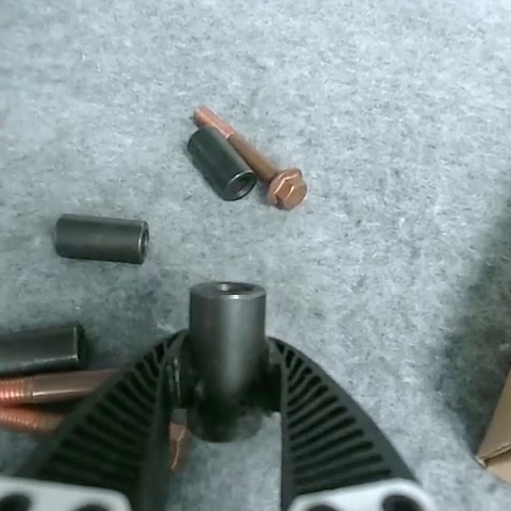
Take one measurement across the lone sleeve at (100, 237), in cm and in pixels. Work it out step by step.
Actual size: about 1.7 cm
Opposite edges: (99, 260), (102, 218)
Size in the image = sqrt((102 - 99)^2 + (260 - 218)^2) = 42 px
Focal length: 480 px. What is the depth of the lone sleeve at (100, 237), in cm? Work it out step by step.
Distance from the camera = focal length * actual size / size in the image = 480 * 1.7 / 42 = 19.4 cm
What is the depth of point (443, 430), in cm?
16.8
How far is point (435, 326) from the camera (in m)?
0.191
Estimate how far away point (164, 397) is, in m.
0.103
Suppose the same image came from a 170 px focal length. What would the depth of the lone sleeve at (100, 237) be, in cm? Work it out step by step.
Distance from the camera = focal length * actual size / size in the image = 170 * 1.7 / 42 = 6.9 cm
